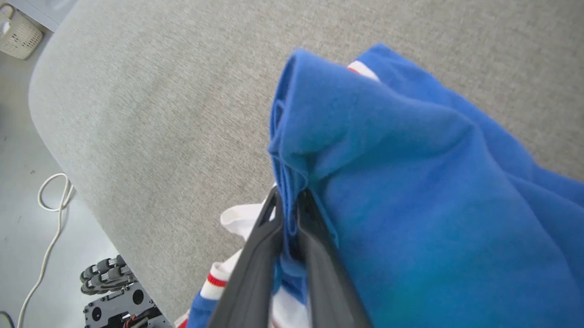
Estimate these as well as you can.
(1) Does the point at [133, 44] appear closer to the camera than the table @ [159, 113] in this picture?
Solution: No
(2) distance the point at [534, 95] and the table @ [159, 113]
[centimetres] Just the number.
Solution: 24.4
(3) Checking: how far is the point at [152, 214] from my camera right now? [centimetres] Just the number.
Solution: 17.2
